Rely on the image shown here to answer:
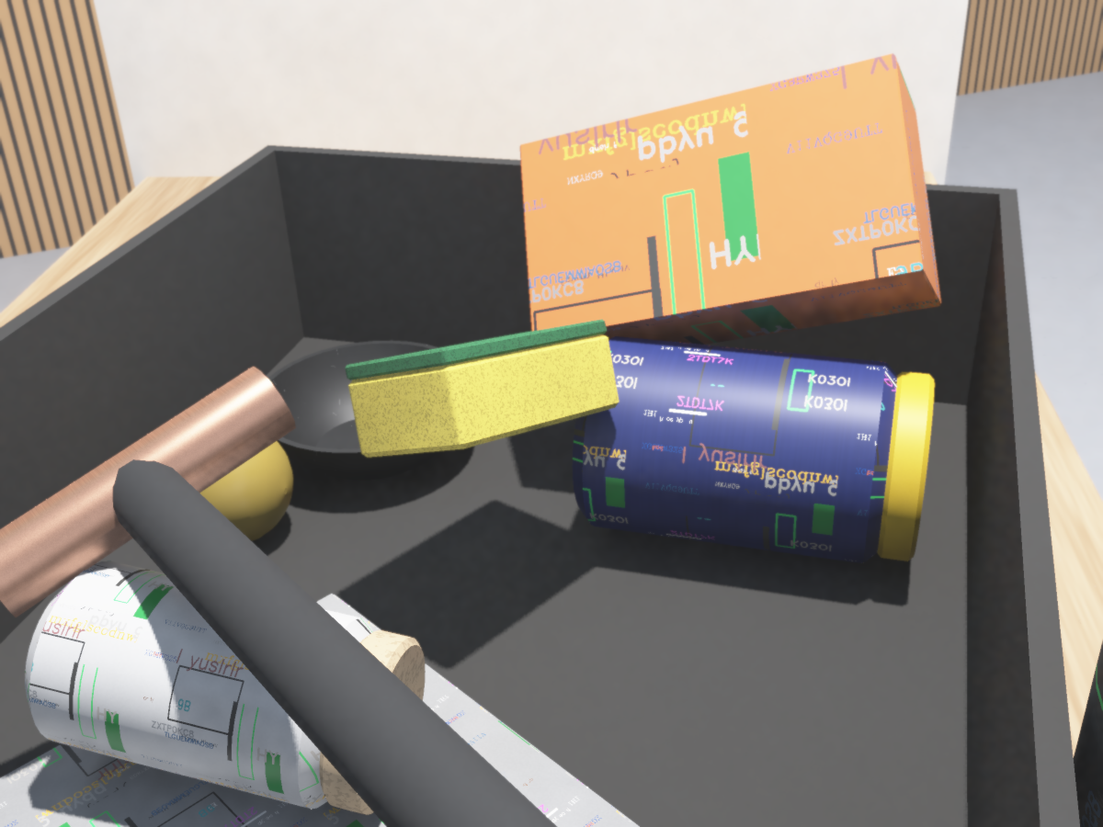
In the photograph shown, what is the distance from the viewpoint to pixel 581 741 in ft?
1.477

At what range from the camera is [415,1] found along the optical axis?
925 mm

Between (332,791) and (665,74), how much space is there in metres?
0.693

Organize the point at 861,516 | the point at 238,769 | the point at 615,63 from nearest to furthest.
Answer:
the point at 238,769, the point at 861,516, the point at 615,63

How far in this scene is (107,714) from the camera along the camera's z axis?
383 millimetres

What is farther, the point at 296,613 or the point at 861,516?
the point at 861,516

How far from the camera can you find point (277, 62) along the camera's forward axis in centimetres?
95.8

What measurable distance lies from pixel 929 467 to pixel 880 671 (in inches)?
5.99

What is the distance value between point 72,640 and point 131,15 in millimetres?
701

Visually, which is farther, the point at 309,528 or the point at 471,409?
the point at 309,528

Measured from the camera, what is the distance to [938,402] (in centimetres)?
64.8

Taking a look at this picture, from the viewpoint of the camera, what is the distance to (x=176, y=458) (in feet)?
1.347

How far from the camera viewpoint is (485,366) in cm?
44.6

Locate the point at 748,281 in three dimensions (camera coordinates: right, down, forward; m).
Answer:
(0.082, -0.055, 0.512)

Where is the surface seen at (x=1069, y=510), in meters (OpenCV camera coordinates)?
(0.239, 0.045, 0.566)

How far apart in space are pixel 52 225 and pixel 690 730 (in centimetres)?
242.9

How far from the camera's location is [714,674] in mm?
478
